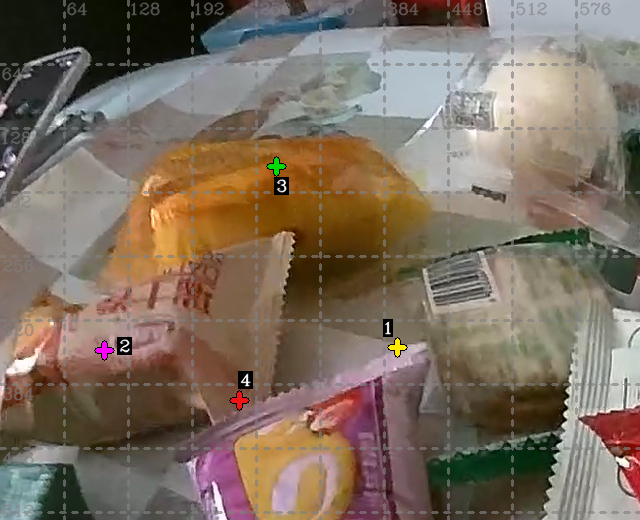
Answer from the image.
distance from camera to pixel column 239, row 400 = 15 centimetres
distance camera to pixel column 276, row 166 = 19 centimetres
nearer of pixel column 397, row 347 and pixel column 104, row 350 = pixel column 104, row 350
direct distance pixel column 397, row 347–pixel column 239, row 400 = 5 centimetres
